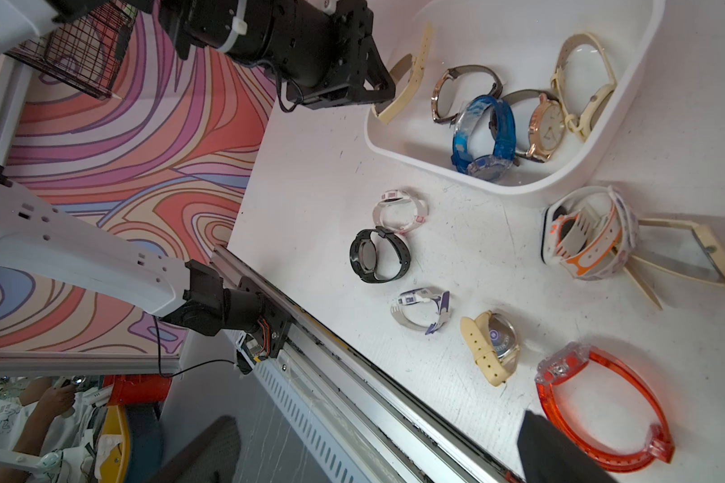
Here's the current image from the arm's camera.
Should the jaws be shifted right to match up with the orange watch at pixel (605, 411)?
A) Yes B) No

A

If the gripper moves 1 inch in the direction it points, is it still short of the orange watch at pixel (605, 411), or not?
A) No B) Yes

B

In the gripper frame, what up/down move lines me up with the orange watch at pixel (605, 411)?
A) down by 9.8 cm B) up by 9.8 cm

A

